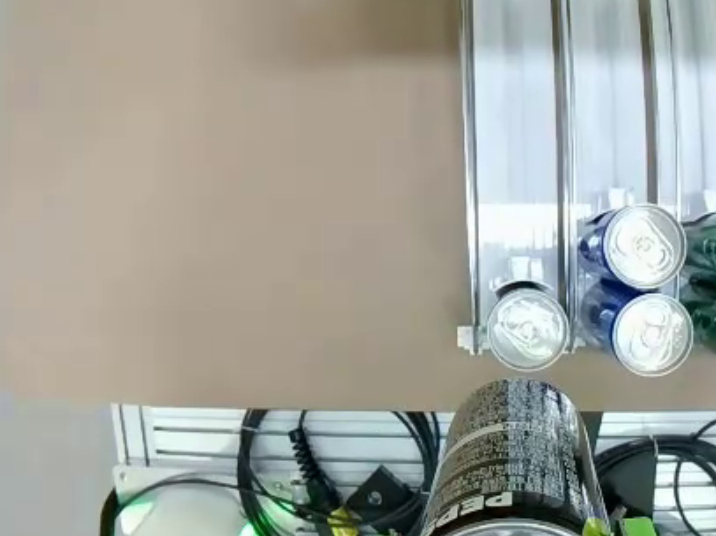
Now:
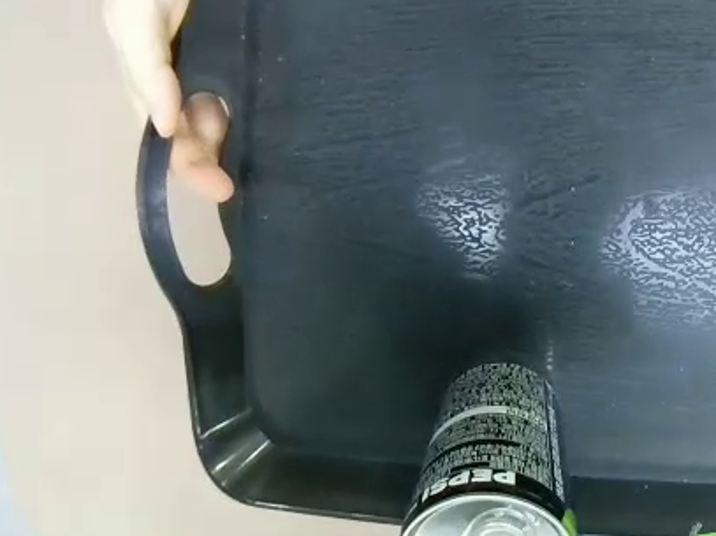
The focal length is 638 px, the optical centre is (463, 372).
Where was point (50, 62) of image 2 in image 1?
out of view
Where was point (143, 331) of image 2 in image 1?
[160, 110]
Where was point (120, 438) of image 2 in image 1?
[119, 230]
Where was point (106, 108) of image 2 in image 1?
out of view
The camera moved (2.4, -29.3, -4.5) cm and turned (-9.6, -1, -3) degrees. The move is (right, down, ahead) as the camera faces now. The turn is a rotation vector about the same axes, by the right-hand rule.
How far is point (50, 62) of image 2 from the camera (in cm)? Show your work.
Match in image 1: out of view, so can't triangulate
Depth ≈ 41.5 cm
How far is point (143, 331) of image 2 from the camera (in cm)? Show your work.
Match in image 1: (160, 110)
Lens distortion: too large to triangulate
Depth ≈ 49.6 cm
